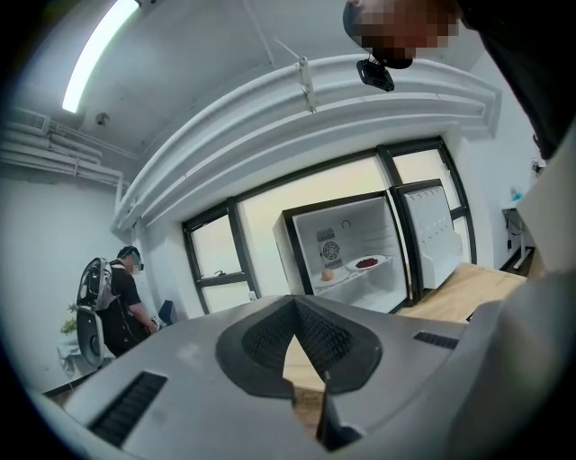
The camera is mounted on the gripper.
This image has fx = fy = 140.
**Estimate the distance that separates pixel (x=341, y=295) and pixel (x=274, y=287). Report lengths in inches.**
about 37.9 inches

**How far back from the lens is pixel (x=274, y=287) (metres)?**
about 1.386 metres

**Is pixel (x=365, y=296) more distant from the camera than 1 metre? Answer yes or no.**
no

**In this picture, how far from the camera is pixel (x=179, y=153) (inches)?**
about 32.3 inches

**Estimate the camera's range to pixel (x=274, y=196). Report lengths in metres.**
about 1.386 metres

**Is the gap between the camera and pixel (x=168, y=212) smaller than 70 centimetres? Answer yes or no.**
no

